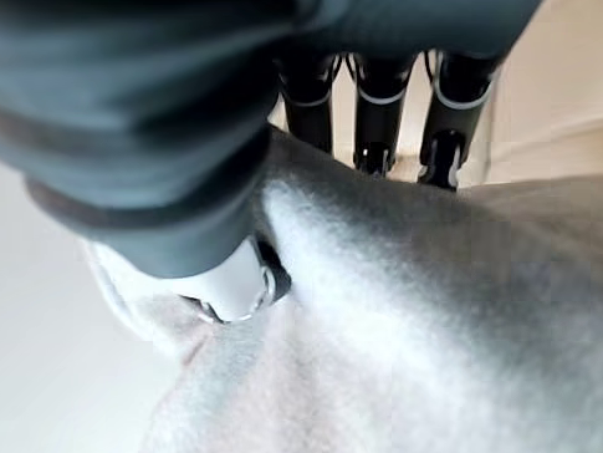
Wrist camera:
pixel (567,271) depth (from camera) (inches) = 3.8
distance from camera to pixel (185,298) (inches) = 4.1
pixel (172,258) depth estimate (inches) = 3.0
